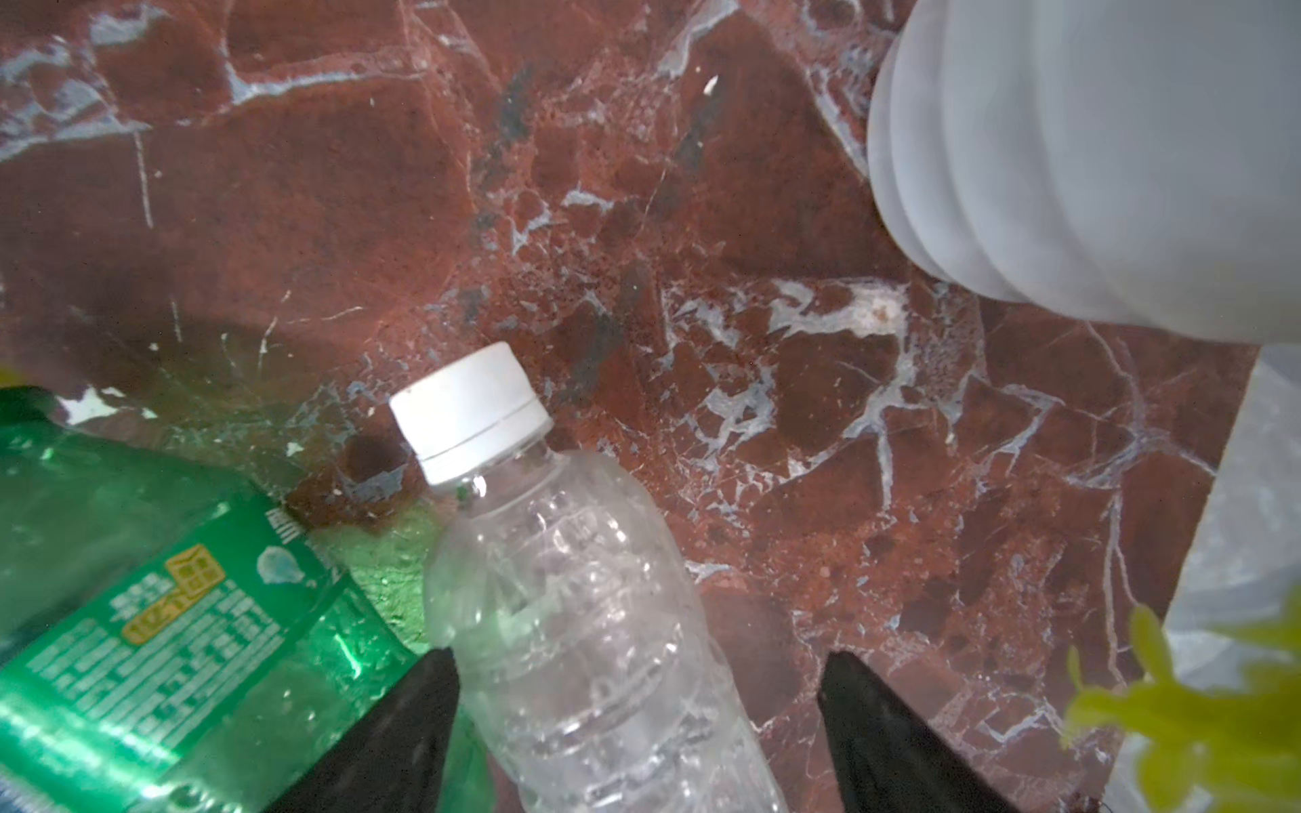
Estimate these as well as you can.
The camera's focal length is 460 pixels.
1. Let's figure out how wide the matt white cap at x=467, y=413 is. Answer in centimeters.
about 2.9 cm
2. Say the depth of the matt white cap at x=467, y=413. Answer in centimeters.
about 9.9 cm
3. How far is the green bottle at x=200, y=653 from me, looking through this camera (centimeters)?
about 9.0 cm
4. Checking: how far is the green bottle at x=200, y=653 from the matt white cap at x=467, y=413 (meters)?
about 0.067 m
